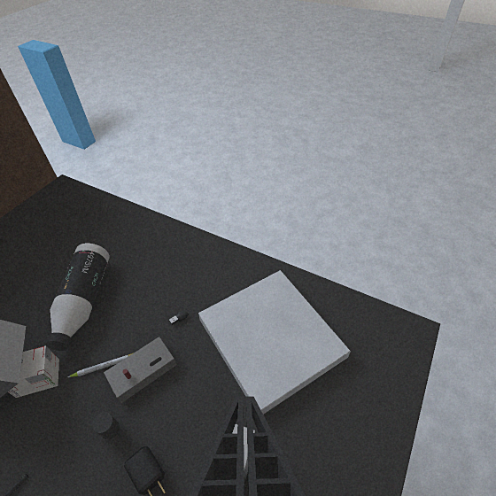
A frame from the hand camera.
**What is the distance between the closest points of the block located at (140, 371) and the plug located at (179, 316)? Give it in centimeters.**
3.0

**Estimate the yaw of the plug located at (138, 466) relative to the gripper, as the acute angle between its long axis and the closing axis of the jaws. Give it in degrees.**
51

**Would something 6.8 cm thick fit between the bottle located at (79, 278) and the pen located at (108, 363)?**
No

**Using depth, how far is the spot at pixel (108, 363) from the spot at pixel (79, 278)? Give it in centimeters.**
13.9

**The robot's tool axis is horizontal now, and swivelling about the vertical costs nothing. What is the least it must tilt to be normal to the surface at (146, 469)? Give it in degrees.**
90

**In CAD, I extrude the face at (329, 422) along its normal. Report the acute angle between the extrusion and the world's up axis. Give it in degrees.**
0

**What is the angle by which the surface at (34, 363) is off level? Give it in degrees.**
0

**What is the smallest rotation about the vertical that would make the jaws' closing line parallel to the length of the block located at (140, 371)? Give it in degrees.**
36

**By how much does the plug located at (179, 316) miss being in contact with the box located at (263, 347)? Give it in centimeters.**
1.9

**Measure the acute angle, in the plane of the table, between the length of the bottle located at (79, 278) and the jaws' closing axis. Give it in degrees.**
88

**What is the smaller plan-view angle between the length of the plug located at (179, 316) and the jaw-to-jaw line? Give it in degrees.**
36

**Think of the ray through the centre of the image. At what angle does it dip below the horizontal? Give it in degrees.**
49

